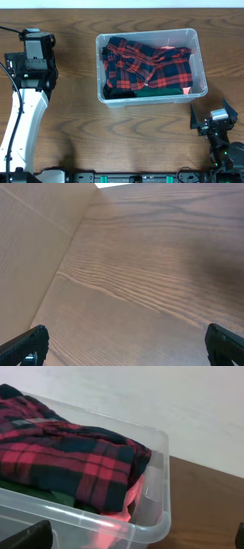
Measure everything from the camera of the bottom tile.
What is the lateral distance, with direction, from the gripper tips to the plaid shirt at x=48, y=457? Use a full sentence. The left-right offset of the plaid shirt at x=48, y=457 with respect to the end effector is 10.0 centimetres left.
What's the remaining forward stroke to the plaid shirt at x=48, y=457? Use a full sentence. To be level with the plaid shirt at x=48, y=457, the gripper must still advance 10.8 centimetres.
